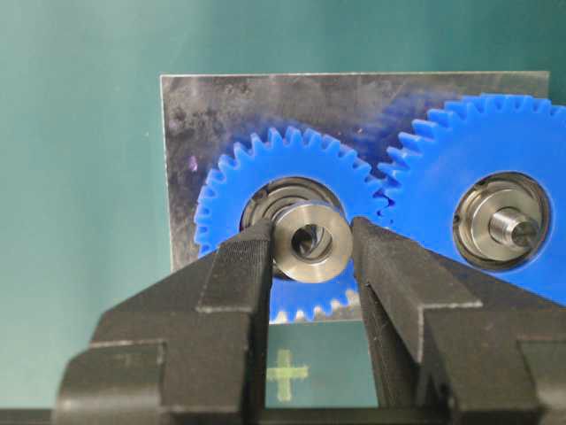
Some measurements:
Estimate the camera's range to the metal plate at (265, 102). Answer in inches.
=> 8.4
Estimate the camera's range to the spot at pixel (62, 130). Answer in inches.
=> 9.2
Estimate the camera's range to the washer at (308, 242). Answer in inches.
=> 6.5
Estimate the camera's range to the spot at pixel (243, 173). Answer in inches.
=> 7.1
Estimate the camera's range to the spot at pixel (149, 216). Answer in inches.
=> 9.6
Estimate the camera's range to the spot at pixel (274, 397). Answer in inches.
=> 10.7
